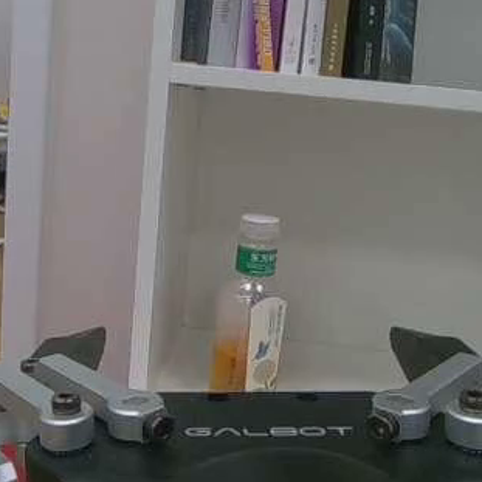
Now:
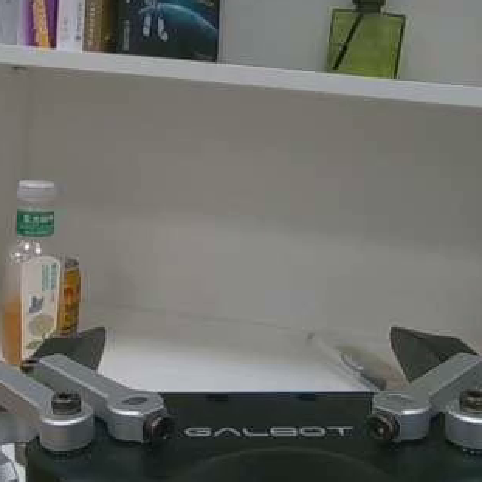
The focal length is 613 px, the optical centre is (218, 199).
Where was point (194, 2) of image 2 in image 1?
[403, 20]
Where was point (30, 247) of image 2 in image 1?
[252, 286]
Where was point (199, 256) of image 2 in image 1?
[376, 287]
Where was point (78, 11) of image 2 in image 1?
[313, 32]
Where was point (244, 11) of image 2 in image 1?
[437, 29]
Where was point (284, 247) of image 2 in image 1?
[469, 277]
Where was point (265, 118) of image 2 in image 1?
[455, 142]
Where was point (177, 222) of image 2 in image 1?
[354, 251]
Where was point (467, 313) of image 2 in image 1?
out of view
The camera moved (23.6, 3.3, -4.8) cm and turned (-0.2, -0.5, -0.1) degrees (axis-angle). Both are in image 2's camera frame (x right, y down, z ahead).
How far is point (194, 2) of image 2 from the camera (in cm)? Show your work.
Match in image 1: (403, 20)
Lens distortion: small
Without the rotation = (403, 20) rotated by (0.2, 0.5, 0.1) degrees = (409, 18)
Shift in x = 409 - 194 = 215 px
Pixels from centre = 409 - 218 = 191 px
Depth = (focal length · move right - pixels from centre · move ahead) / shift = (613 · 23.6 - 191 · (-4.8)) / 215 = (14466.8 - (-916.8)) / 215 = 15383.6 / 215 = 71.6 cm
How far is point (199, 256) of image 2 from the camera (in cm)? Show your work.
Match in image 1: (376, 287)
Lens distortion: small
Without the rotation = (376, 287) rotated by (0.2, 0.5, 0.1) degrees = (381, 285)
Shift in x = 381 - 199 = 182 px
Pixels from centre = 381 - 218 = 163 px
Depth = (focal length · move right - pixels from centre · move ahead) / shift = (613 · 23.6 - 163 · (-4.8)) / 182 = (14466.8 - (-782.4)) / 182 = 15249.2 / 182 = 83.8 cm
